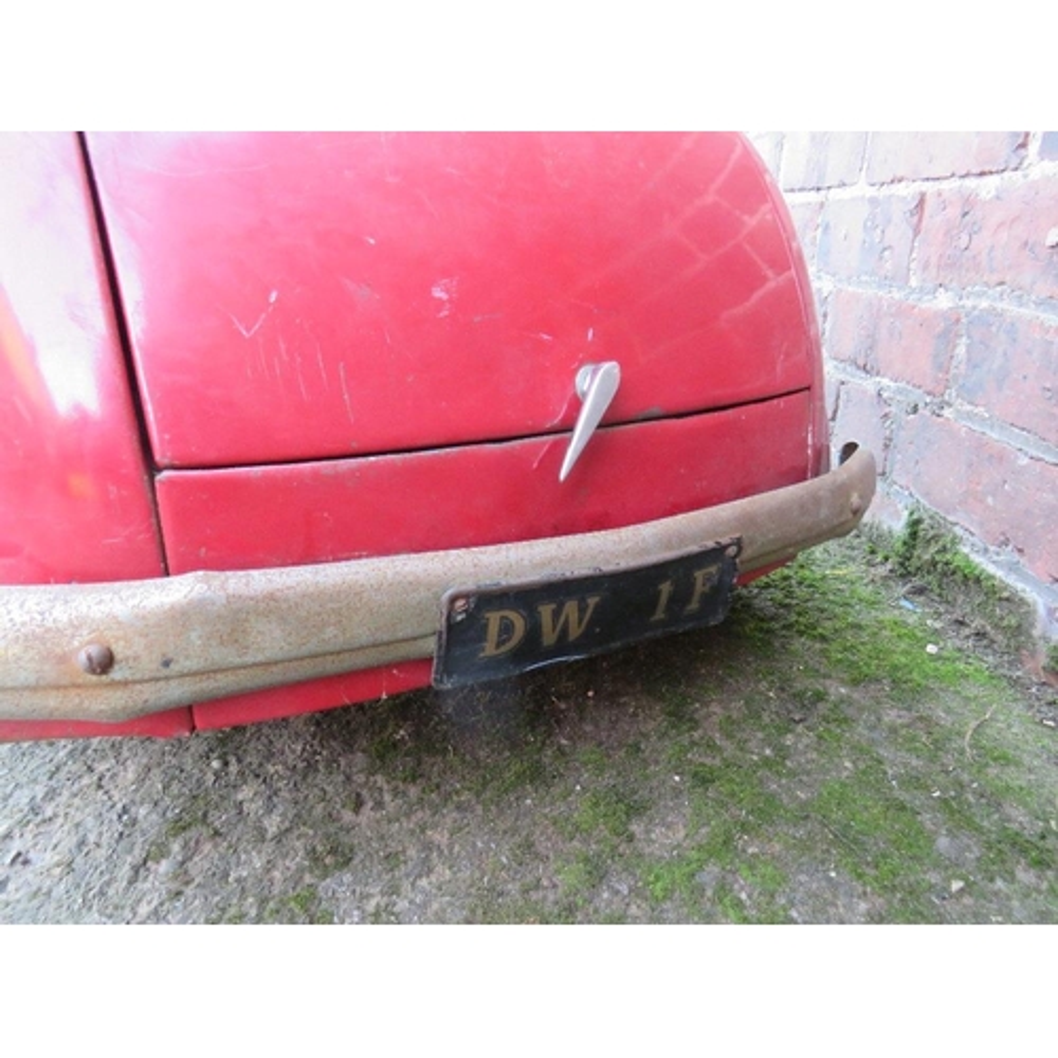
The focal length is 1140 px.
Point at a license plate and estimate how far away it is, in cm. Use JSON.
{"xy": [578, 614], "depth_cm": 68.3}
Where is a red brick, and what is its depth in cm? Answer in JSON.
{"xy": [942, 155], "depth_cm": 99.1}
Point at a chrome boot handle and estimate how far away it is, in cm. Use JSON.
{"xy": [591, 409], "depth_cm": 67.4}
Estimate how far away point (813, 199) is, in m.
1.233
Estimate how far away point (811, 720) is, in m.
0.868
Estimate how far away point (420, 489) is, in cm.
66.0
